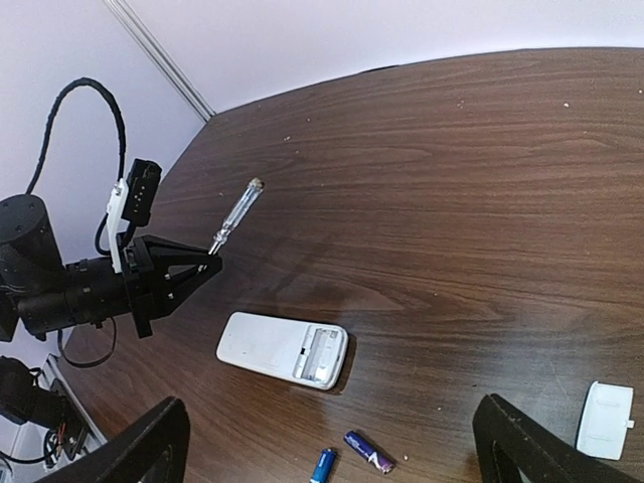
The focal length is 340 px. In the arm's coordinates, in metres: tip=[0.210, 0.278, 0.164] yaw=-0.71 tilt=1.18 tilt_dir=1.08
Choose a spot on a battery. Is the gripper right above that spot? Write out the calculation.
Battery: at (354, 440)
Going straight down, the gripper lands at: (438, 448)
Gap right in the image ≈ -0.058 m
Gap up in the image ≈ 0.014 m
Image right, in the arm's axes = (cos(yaw), sin(yaw)) = (cos(-0.71), sin(-0.71)) = (0.758, -0.652)
Image up, in the arm's axes = (-sin(yaw), cos(yaw)) = (0.652, 0.758)
Move = gap right × image right + gap up × image up = -0.058 × (0.758, -0.652) + 0.014 × (0.652, 0.758) = (-0.035, 0.048) m
New position = tip + move = (0.210, 0.278) + (-0.035, 0.048) = (0.175, 0.326) m
Distance to move = √((-0.035)² + 0.048²) = 0.059 m
Lined up (within 0.02 m)? 0.059 ≥ 0.02, so no
